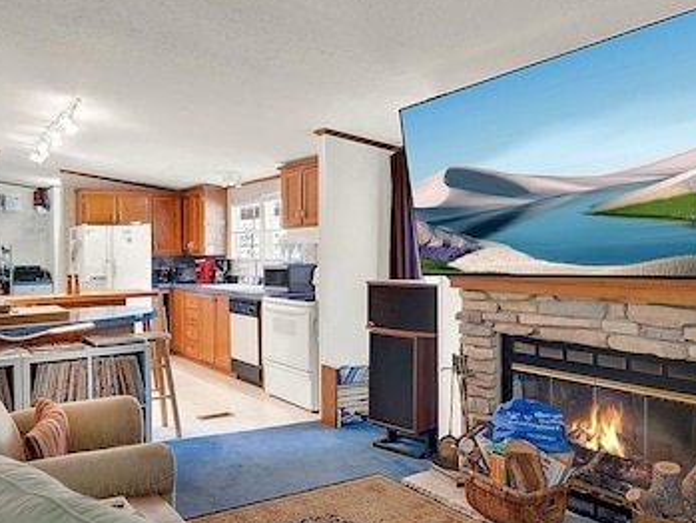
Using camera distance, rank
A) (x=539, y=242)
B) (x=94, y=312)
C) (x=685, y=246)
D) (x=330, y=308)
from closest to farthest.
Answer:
(x=685, y=246)
(x=539, y=242)
(x=94, y=312)
(x=330, y=308)

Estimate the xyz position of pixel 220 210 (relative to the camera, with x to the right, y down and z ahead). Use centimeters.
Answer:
(-164, -65, 767)

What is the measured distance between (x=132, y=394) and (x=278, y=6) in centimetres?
225

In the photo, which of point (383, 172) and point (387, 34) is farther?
point (383, 172)

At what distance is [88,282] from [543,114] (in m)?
5.84

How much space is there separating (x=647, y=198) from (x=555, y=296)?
2.89ft

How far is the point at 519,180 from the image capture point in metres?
2.97

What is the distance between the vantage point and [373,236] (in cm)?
494

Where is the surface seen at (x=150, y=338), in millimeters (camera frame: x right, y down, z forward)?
(-1220, 473, 3647)

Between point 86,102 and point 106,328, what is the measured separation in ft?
5.64

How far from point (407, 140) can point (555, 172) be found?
2.73 ft

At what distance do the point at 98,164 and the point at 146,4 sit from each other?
473 centimetres

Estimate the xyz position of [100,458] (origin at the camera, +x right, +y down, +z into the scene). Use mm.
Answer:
(-897, 714, 2122)

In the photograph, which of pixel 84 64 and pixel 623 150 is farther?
pixel 84 64

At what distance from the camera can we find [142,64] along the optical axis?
333cm

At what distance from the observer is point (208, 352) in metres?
6.60

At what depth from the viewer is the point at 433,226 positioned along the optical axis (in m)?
3.46

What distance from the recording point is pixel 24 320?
3.34 m

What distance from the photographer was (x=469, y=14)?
2604 mm

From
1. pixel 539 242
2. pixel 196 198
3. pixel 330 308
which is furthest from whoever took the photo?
pixel 196 198

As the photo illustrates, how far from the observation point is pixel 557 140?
278 cm

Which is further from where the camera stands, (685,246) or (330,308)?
(330,308)

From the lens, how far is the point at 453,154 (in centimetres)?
320
